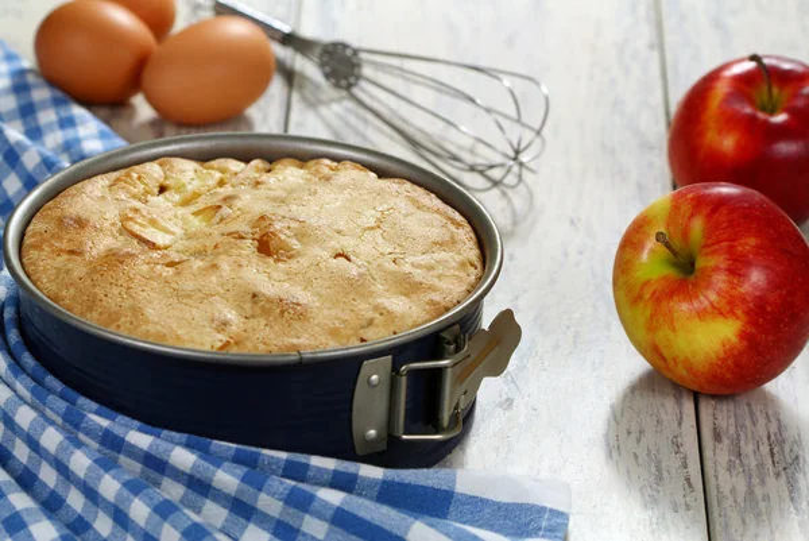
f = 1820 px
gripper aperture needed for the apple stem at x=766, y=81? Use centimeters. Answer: roughly 0.3cm
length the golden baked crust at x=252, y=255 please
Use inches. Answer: roughly 6.2in
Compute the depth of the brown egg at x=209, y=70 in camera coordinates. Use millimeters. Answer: roughly 802mm
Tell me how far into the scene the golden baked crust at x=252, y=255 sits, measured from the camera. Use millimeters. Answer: roughly 623mm
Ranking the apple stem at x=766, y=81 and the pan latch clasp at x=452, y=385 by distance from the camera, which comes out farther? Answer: the apple stem
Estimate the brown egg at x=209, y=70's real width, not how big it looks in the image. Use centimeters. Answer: roughly 4.4cm
